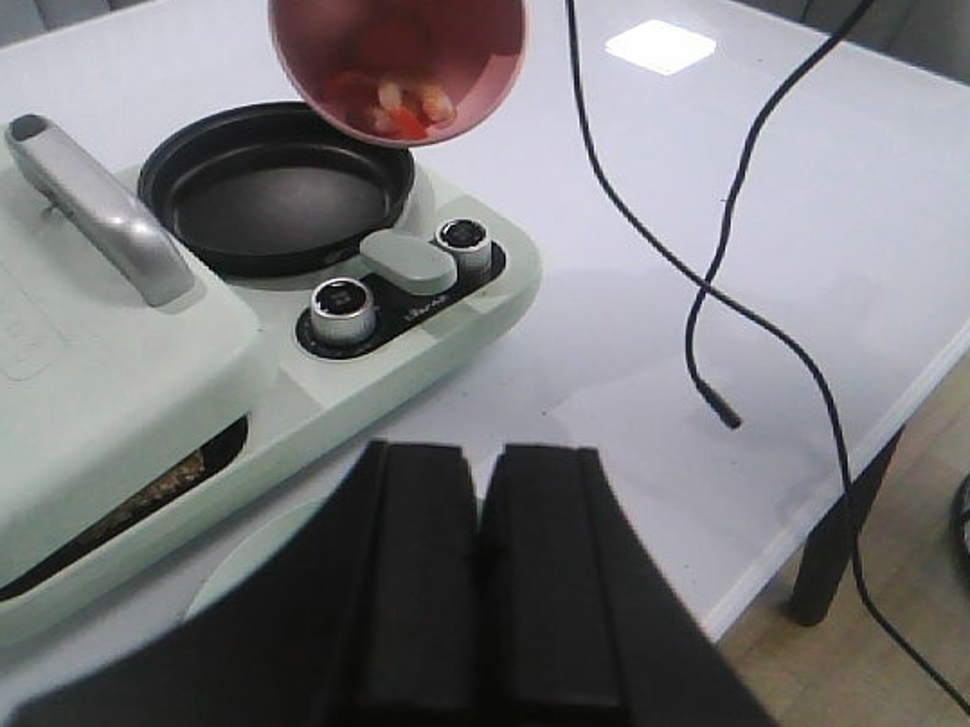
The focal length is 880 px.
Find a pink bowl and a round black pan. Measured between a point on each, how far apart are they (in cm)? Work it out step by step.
Pink bowl: pixel (357, 27), depth ≈ 49.6 cm
Round black pan: pixel (263, 189), depth ≈ 57.6 cm
Gap in the image plane ≈ 10.8 cm
Depth gap = 57.6 - 49.6 = 8.0 cm
Straight-line distance = sqrt(gap in the image plane^2 + depth gap^2) = sqrt(10.8^2 + 8.0^2) = 13.4 cm
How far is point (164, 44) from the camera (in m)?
0.844
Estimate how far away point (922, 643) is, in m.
1.251
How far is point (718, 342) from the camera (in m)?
0.553
